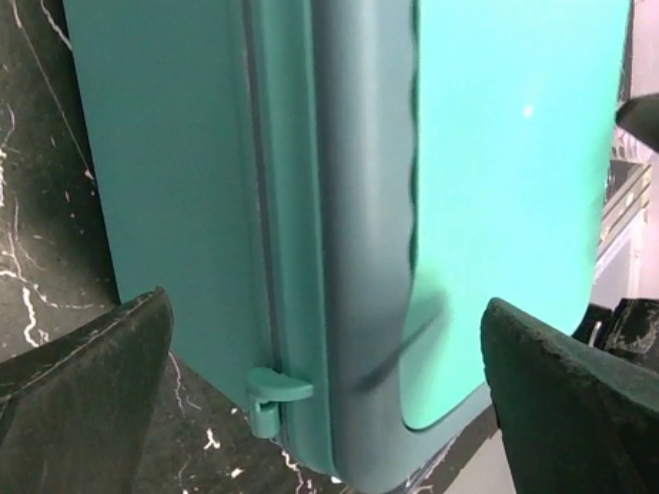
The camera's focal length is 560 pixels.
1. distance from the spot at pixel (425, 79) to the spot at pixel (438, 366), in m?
Just about 0.081 metres.
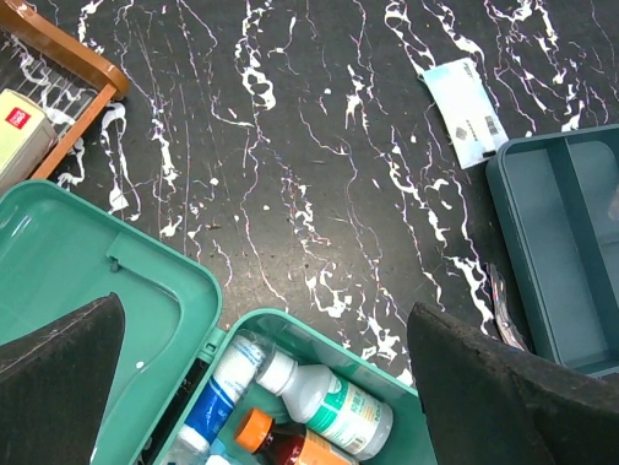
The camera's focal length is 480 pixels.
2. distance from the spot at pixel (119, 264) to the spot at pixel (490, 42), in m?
Just about 0.423 metres.
